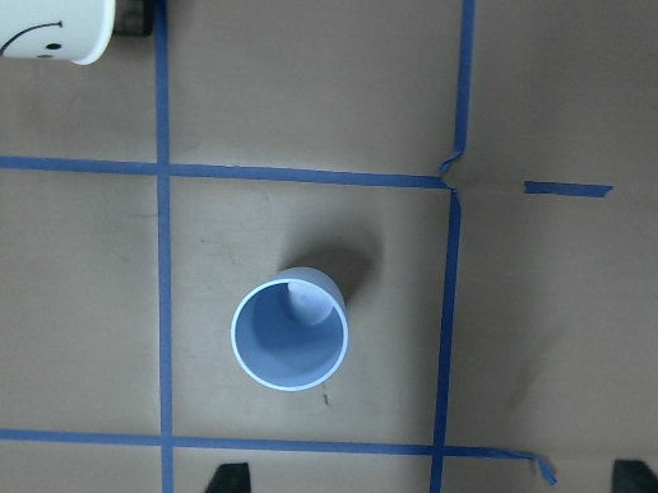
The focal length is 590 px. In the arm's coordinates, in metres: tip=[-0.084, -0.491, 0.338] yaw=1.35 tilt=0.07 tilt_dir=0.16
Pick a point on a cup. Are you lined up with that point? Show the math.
Cup: pixel (290, 324)
Going straight down, the gripper lands at: (392, 254)
Error right in the picture ≈ -0.087 m
Error up in the picture ≈ -0.059 m
Picture right, in the arm's axes = (cos(yaw), sin(yaw)) = (cos(1.35), sin(1.35)) = (0.219, 0.976)
Picture up, in the arm's axes = (-sin(yaw), cos(yaw)) = (-0.976, 0.219)
Move = error right × picture right + error up × picture up = -0.087 × (0.219, 0.976) + (-0.059) × (-0.976, 0.219) = (0.039, -0.098) m
Target = tip + move = (-0.084, -0.491) + (0.039, -0.098) = (-0.045, -0.589) m
Length of the move = √(0.039² + (-0.098)²) = 0.105 m
Lined up (within 0.02 m)? 0.105 ≥ 0.02, so no
